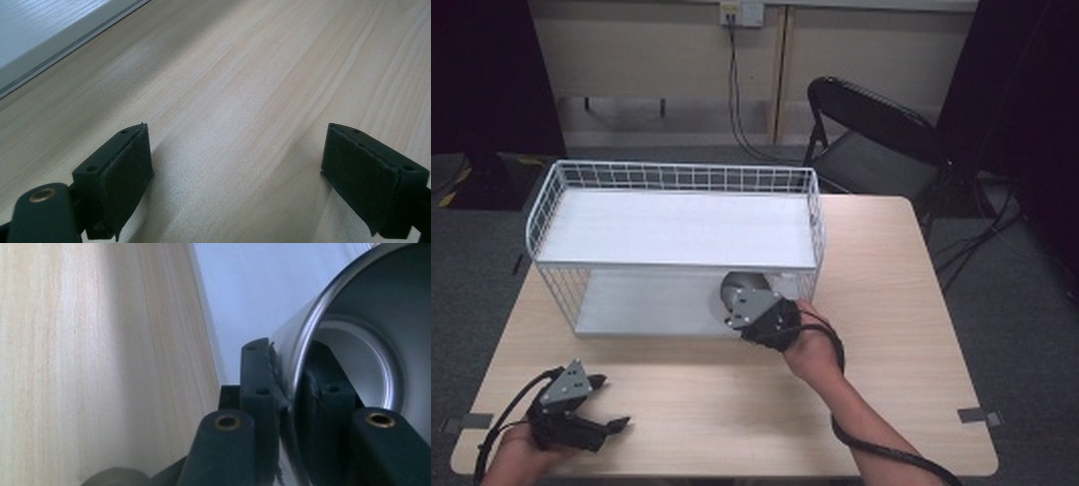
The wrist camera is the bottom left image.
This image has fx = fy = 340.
the spot at column 395, row 385 distance from the spot at column 150, row 442 (centimeters) = 12.7
the spot at column 42, row 358 distance to camera (centimeters) = 17.1
farther object (the spot at column 150, row 264 | the spot at column 124, row 404) = spot at column 150, row 264
the spot at column 395, row 385 depth (from camera) (centimeters) = 17.0
distance camera to the spot at column 150, row 442 (centimeters) = 17.1
range to the spot at column 147, row 327 (centimeters) = 19.3
point-to-point distance the spot at column 42, row 358–the spot at column 392, row 355 (centimeters) = 17.2
the spot at column 392, row 355 z-depth (centimeters) = 16.7
